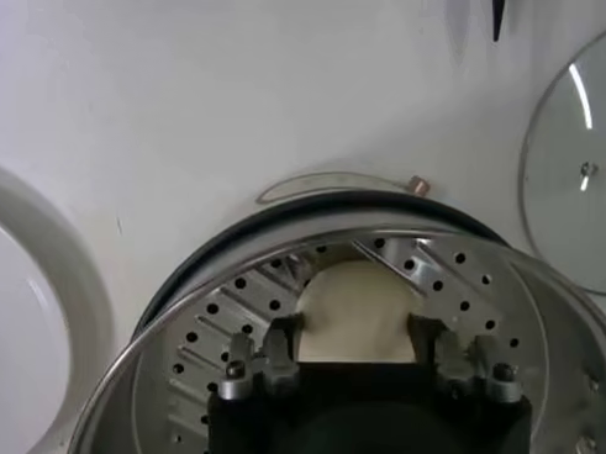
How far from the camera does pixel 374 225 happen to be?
0.565 feet

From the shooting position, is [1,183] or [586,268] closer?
[1,183]

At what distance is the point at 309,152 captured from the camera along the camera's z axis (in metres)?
0.367

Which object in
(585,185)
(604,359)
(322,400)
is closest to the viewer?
(322,400)

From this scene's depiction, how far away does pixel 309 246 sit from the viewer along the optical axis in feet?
0.555

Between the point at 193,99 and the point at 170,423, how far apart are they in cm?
25.0

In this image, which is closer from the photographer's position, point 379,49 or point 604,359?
point 604,359

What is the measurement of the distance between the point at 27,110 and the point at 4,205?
85 millimetres

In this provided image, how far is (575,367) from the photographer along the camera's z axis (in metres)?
0.240

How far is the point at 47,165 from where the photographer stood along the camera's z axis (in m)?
0.359

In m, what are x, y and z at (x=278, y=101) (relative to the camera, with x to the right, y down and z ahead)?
(-0.021, -0.109, 0.354)

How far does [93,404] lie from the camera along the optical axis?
20.6 centimetres

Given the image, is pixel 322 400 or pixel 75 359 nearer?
pixel 322 400

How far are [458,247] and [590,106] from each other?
259 millimetres

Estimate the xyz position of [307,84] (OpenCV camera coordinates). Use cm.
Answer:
(0.5, -12.4, 35.2)

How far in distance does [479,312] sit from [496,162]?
186 mm

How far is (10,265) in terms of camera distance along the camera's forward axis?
365mm

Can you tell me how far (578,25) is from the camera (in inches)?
13.79

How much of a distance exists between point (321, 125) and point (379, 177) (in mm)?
72

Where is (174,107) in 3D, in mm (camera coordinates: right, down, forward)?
(-108, -101, 352)

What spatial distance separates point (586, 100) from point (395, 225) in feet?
1.072

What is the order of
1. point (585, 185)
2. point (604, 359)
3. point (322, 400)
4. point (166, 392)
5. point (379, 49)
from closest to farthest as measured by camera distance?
point (322, 400)
point (604, 359)
point (166, 392)
point (379, 49)
point (585, 185)

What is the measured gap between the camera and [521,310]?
0.258m
